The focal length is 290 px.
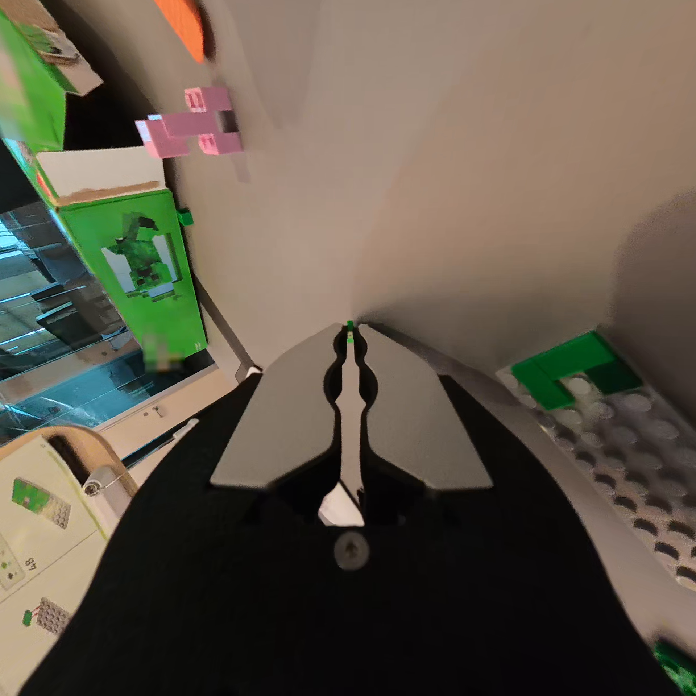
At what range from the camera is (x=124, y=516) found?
5.8 centimetres

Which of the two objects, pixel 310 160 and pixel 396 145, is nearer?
pixel 396 145

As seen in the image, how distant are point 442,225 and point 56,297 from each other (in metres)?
5.806

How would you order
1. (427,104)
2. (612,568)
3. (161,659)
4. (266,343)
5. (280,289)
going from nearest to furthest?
(161,659) < (427,104) < (612,568) < (280,289) < (266,343)

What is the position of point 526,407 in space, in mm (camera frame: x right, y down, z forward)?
(59, 20, 96)

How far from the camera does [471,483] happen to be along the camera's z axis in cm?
6.4

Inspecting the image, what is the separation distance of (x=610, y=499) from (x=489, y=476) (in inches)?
2.30

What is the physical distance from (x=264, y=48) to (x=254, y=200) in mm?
64

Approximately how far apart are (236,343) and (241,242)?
0.510ft

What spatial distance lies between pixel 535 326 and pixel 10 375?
4600 millimetres

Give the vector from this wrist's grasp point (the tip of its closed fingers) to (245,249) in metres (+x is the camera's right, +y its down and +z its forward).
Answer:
(-0.068, -0.057, 0.050)

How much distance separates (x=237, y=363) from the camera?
366mm

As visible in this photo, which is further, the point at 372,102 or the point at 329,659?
the point at 372,102

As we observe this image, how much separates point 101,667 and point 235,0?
17.7 centimetres

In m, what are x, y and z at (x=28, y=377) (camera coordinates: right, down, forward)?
(-3.138, 0.287, 2.867)

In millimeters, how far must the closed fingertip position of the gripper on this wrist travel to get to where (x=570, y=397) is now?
91

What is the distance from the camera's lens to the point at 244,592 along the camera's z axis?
0.146 ft

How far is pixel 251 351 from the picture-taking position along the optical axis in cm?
30.1

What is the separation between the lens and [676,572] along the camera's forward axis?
0.086m

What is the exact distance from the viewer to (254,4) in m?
0.099

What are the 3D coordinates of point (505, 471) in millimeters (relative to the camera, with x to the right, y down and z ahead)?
(36, 28, 67)

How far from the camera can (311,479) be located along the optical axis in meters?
0.069

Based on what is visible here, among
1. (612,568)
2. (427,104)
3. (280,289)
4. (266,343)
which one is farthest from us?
(266,343)

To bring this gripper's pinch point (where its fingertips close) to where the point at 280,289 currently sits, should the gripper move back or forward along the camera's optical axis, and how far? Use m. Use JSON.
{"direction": "forward", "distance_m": 0.043}

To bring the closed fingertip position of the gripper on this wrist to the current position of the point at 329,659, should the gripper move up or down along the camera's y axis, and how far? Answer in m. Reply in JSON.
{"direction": "down", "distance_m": 0.050}

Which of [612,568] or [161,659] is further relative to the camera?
[612,568]

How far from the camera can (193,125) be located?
12.6 centimetres
